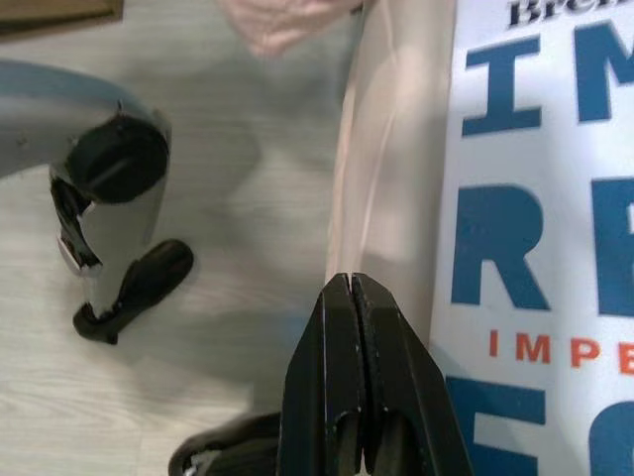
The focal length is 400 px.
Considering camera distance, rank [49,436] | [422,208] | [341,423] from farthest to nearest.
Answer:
1. [49,436]
2. [422,208]
3. [341,423]

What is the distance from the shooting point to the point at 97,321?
0.553m

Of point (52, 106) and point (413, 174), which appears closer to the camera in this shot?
point (413, 174)

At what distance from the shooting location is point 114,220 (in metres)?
0.383

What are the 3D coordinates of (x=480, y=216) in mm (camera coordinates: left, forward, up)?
(-48, 118, 5)

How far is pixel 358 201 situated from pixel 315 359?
0.080 meters

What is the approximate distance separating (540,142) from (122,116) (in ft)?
0.996

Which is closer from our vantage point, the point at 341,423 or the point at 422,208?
the point at 341,423

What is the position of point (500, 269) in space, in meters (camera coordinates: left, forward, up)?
(-0.050, 0.109, -0.009)

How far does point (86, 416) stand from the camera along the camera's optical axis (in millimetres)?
537

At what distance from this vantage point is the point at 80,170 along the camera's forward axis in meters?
0.307

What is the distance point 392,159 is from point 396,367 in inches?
3.47

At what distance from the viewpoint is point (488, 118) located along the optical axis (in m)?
0.129

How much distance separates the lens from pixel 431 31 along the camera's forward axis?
154 millimetres

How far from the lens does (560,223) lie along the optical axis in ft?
0.352

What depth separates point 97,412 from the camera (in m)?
0.537

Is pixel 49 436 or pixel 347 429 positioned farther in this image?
pixel 49 436

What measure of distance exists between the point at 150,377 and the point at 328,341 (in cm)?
54.6

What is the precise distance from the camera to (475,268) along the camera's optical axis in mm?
112

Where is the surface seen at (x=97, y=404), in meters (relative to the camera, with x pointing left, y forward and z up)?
(0.291, 0.540, -0.225)

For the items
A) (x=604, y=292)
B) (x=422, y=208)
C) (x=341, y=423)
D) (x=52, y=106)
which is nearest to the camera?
(x=341, y=423)

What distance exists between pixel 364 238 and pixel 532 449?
0.072 m
